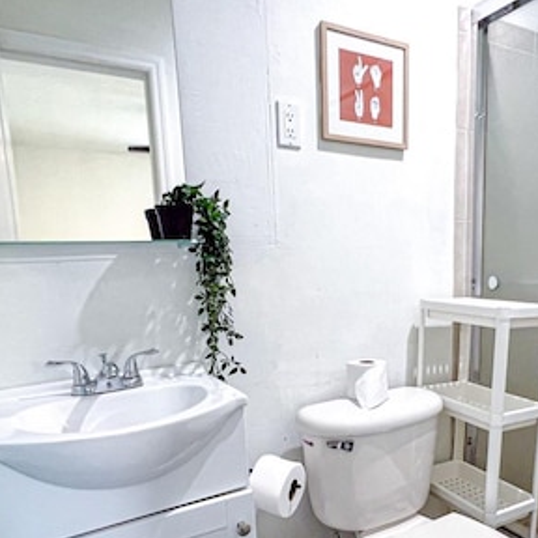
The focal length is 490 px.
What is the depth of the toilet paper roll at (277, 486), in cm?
116.7
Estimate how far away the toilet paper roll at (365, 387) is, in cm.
131.8
